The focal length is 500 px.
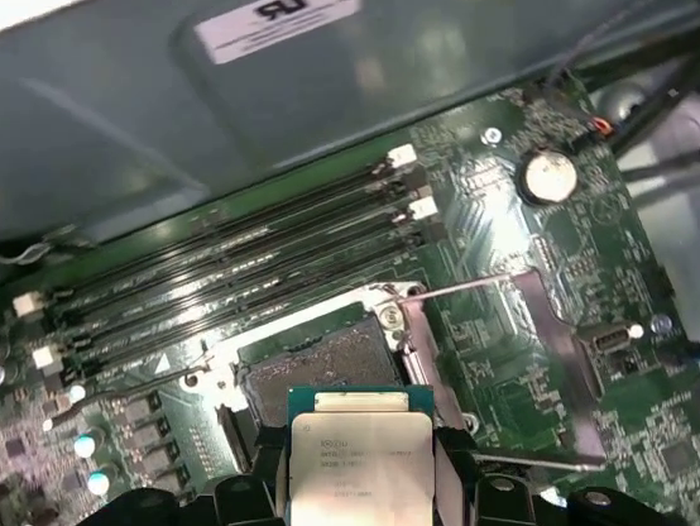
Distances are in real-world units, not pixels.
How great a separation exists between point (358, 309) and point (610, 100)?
14.4 centimetres

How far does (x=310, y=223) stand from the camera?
0.196 meters

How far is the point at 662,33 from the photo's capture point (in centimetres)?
21.7

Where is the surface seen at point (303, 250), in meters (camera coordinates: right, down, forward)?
(-0.018, -0.005, 0.196)

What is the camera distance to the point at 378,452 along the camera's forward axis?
0.493ft

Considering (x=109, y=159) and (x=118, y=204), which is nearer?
(x=109, y=159)

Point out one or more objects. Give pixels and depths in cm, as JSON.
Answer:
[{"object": "gripped cpu", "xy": [362, 478], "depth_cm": 15.0}, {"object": "green motherboard", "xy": [498, 326], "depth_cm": 20.1}]

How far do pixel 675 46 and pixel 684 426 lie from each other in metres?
0.161

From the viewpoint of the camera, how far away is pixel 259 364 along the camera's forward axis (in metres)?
0.193

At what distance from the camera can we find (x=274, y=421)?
192mm

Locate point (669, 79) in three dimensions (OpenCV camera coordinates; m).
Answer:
(0.136, -0.078, 0.215)

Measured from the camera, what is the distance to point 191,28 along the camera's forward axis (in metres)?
0.081

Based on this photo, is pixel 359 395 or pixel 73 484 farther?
pixel 73 484

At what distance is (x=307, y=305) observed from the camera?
0.196m

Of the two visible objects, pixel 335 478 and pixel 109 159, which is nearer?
pixel 109 159

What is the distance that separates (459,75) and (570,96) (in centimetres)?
6.3

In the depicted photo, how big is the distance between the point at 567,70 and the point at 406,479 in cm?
16.1

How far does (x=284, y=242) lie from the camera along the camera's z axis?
0.643ft
